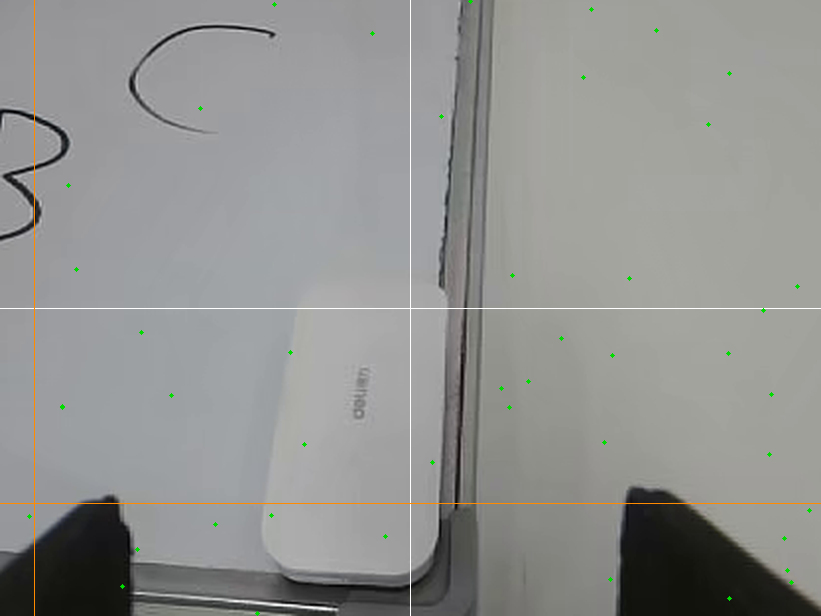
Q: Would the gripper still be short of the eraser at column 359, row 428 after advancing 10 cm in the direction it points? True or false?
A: True
